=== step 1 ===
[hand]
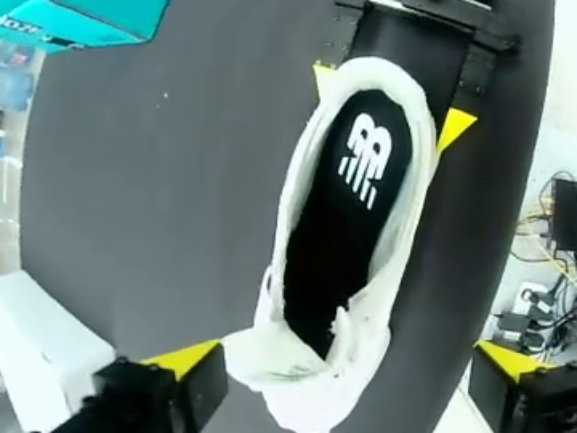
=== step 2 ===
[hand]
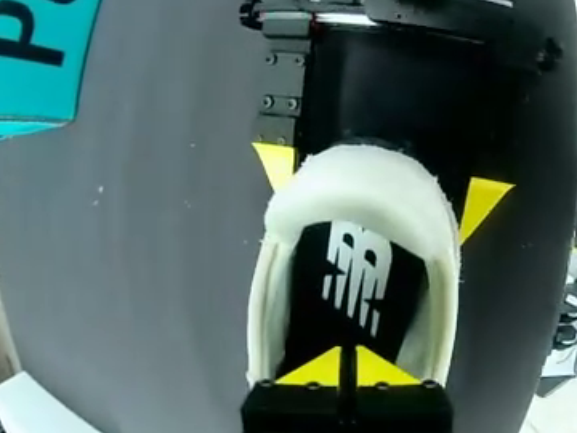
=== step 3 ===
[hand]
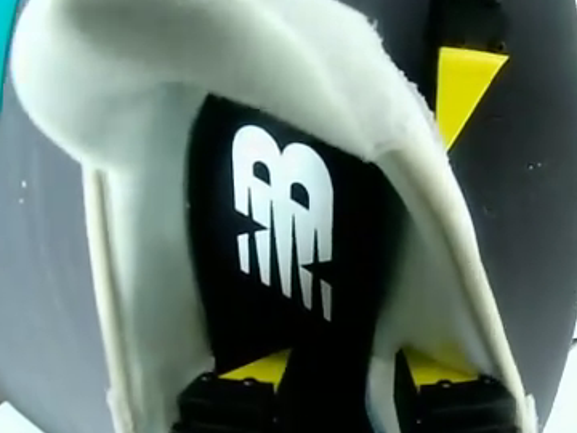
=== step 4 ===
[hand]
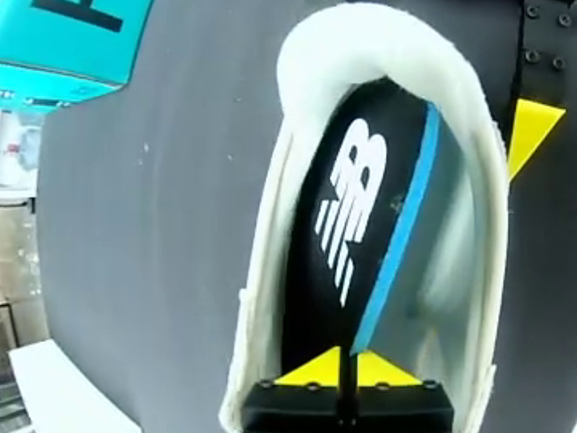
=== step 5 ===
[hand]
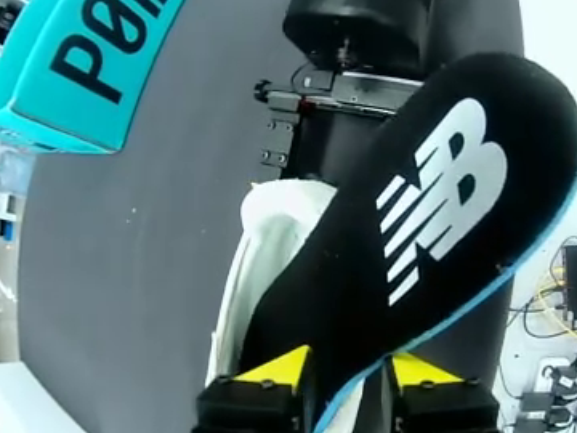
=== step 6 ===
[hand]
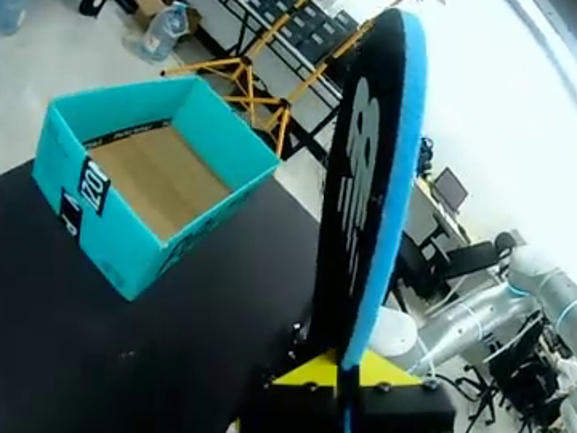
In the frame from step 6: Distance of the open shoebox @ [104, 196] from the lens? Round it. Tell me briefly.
Looks like 39 cm.
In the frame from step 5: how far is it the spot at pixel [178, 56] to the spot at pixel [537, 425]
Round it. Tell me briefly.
My estimate is 108 cm.
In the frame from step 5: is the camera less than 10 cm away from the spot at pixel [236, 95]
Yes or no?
no
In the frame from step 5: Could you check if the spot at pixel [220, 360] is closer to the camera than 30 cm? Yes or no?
yes
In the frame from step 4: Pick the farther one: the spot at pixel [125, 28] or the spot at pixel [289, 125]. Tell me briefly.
The spot at pixel [125, 28] is the farther one.
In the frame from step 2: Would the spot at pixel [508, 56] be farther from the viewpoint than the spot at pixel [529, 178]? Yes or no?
no
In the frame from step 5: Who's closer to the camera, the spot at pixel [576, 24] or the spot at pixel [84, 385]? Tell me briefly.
The spot at pixel [84, 385] is closer.
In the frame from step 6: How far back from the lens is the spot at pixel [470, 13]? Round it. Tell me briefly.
Its depth is about 242 cm.
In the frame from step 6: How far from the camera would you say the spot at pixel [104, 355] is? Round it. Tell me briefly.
Roughly 39 cm from the viewpoint.
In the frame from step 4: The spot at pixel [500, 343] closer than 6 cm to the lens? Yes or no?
no
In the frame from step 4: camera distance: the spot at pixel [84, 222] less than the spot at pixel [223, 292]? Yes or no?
no
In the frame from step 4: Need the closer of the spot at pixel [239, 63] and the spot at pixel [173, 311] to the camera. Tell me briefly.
It's the spot at pixel [239, 63].
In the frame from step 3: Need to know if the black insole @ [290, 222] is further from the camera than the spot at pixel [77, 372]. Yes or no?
no
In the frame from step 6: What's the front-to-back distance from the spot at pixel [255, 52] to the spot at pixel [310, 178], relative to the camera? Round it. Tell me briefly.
It's 50 cm farther away.
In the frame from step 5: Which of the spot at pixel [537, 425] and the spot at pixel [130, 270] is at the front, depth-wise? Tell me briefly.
Closer: the spot at pixel [130, 270]
